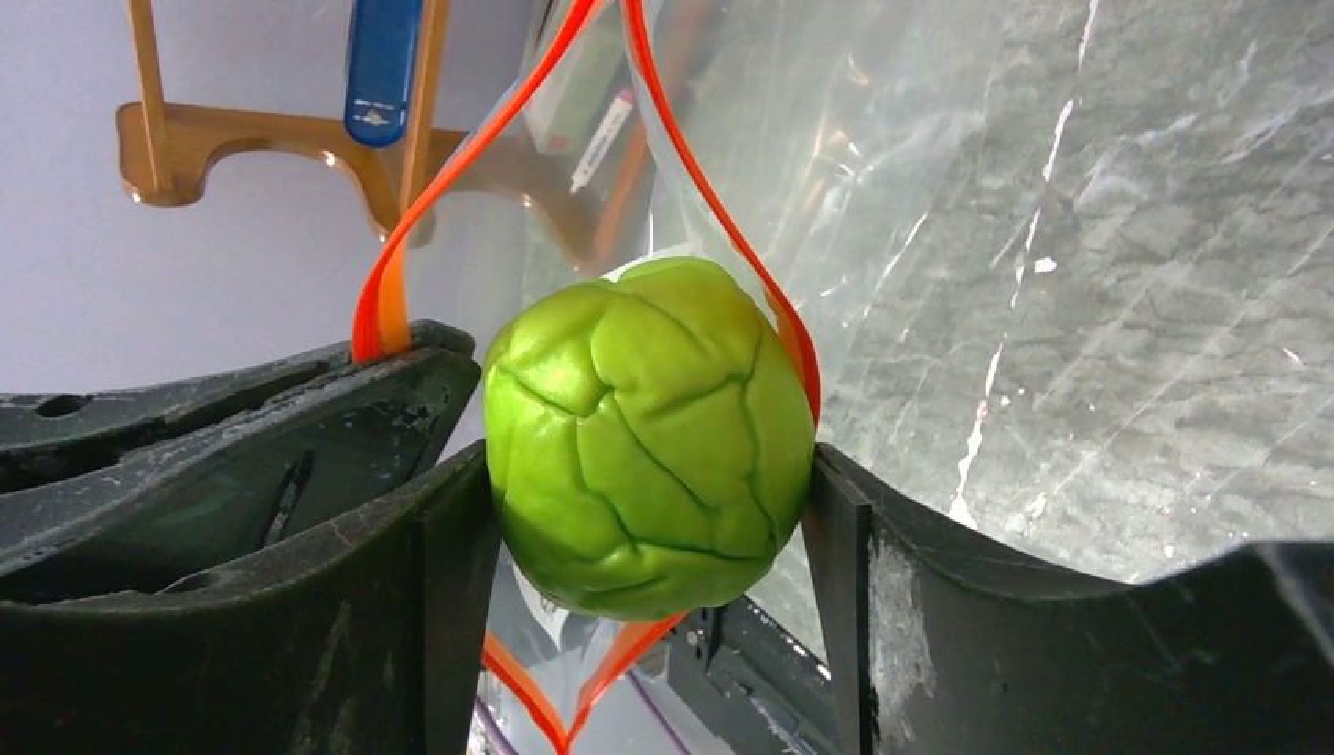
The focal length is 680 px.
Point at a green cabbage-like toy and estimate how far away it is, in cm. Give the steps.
Location: (650, 428)
Edges: (611, 282), (689, 609)
Apparent size = sqrt((689 - 611)^2 + (609 - 282)^2) = 336 px
True size ≈ 5.9 cm
Depth = focal length * true size / apparent size = 680 * 5.9 / 336 = 11.9 cm
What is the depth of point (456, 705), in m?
0.114
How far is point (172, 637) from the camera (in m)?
0.052
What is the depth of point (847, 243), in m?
0.360
